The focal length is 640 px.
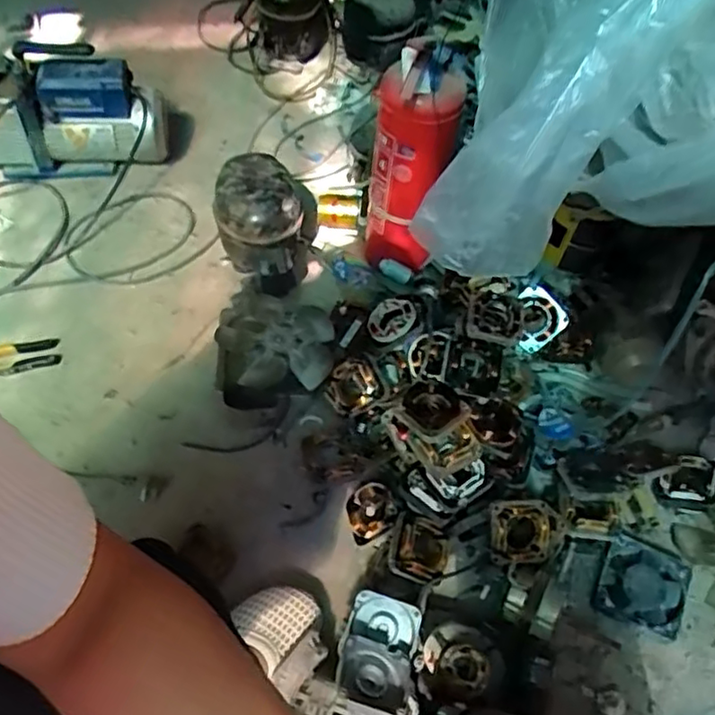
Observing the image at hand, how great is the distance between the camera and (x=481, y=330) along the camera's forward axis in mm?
940

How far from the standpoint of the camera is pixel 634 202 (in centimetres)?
51.7

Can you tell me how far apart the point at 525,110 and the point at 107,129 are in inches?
35.14

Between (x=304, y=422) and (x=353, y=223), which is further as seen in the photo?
(x=353, y=223)

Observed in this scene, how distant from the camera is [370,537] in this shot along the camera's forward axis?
88.8 centimetres

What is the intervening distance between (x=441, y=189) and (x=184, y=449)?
1.891 ft

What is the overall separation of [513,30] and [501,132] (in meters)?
0.173

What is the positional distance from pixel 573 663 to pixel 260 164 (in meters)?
0.858

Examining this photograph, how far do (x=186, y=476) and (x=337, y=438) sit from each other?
0.226 metres

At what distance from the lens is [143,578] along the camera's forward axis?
32.0cm

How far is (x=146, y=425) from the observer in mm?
977

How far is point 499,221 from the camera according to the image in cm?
56.6

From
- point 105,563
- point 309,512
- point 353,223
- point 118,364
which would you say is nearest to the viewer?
point 105,563

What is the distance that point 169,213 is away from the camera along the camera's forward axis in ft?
4.032

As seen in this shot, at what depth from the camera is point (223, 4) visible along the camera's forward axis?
4.950ft

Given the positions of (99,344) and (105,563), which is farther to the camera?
(99,344)

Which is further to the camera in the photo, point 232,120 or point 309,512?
point 232,120

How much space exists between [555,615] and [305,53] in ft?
4.108

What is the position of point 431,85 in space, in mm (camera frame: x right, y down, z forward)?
(100, -366, 865)

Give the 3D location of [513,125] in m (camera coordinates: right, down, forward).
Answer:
(0.141, -0.210, 0.581)

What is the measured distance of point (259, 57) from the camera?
1448mm

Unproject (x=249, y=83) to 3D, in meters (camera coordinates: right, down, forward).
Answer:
(-0.246, -0.623, 1.453)

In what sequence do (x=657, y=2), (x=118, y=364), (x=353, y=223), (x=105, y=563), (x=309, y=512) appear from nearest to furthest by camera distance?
(x=105, y=563) < (x=657, y=2) < (x=309, y=512) < (x=118, y=364) < (x=353, y=223)
